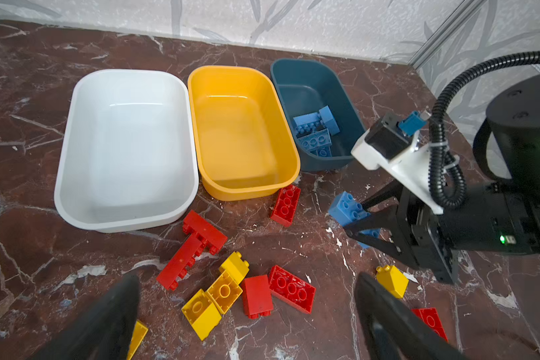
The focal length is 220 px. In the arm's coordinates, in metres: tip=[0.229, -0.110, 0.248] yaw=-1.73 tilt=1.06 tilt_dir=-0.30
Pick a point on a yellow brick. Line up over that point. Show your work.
Yellow brick: pixel (202, 315)
Spot straight below the gripper: (201, 307)
Offset right in the picture: about 0.001 m
Offset up in the picture: about -0.008 m
Picture right, in the arm's axes = (cos(yaw), sin(yaw)) = (cos(-1.73), sin(-1.73)) = (-0.159, -0.987)
Picture up, in the arm's axes = (-sin(yaw), cos(yaw)) = (0.987, -0.159)
Move = offset right * picture right + offset up * picture up = 0.001 * (-0.159, -0.987) + (-0.008) * (0.987, -0.159) = (-0.008, 0.000) m
New position = tip + move = (0.229, -0.110) + (-0.008, 0.000) = (0.221, -0.110) m
Length of the move = sqrt((-0.008)^2 + 0.000^2) = 0.008 m
Already lined up (within 0.02 m)? 0.008 < 0.02, so yes
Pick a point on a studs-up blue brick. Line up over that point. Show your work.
Studs-up blue brick: pixel (328, 120)
Spot straight below the gripper: (201, 307)
Offset right in the picture: about 0.218 m
Offset up in the picture: about 0.293 m
Picture right, in the arm's axes = (cos(yaw), sin(yaw)) = (cos(-1.73), sin(-1.73)) = (-0.159, -0.987)
Picture up, in the arm's axes = (-sin(yaw), cos(yaw)) = (0.987, -0.159)
Move = offset right * picture right + offset up * picture up = 0.218 * (-0.159, -0.987) + 0.293 * (0.987, -0.159) = (0.255, -0.262) m
New position = tip + move = (0.229, -0.110) + (0.255, -0.262) = (0.484, -0.372) m
Length of the move = sqrt(0.255^2 + (-0.262)^2) = 0.366 m
Already lined up (within 0.02 m)? 0.366 >= 0.02, so no
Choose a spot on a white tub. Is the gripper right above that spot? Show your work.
White tub: pixel (127, 183)
Spot straight below the gripper: (201, 307)
Offset right in the picture: about -0.126 m
Offset up in the picture: about 0.153 m
Picture right, in the arm's axes = (cos(yaw), sin(yaw)) = (cos(-1.73), sin(-1.73)) = (-0.159, -0.987)
Picture up, in the arm's axes = (-sin(yaw), cos(yaw)) = (0.987, -0.159)
Move = offset right * picture right + offset up * picture up = -0.126 * (-0.159, -0.987) + 0.153 * (0.987, -0.159) = (0.171, 0.100) m
New position = tip + move = (0.229, -0.110) + (0.171, 0.100) = (0.400, -0.010) m
Length of the move = sqrt(0.171^2 + 0.100^2) = 0.198 m
Lined up (within 0.02 m)? 0.198 >= 0.02, so no
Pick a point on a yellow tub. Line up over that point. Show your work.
Yellow tub: pixel (248, 162)
Spot straight below the gripper: (201, 307)
Offset right in the picture: about 0.068 m
Offset up in the picture: about 0.212 m
Picture right, in the arm's axes = (cos(yaw), sin(yaw)) = (cos(-1.73), sin(-1.73)) = (-0.159, -0.987)
Picture up, in the arm's axes = (-sin(yaw), cos(yaw)) = (0.987, -0.159)
Move = offset right * picture right + offset up * picture up = 0.068 * (-0.159, -0.987) + 0.212 * (0.987, -0.159) = (0.198, -0.101) m
New position = tip + move = (0.229, -0.110) + (0.198, -0.101) = (0.427, -0.211) m
Length of the move = sqrt(0.198^2 + (-0.101)^2) = 0.222 m
Already lined up (within 0.02 m)? 0.222 >= 0.02, so no
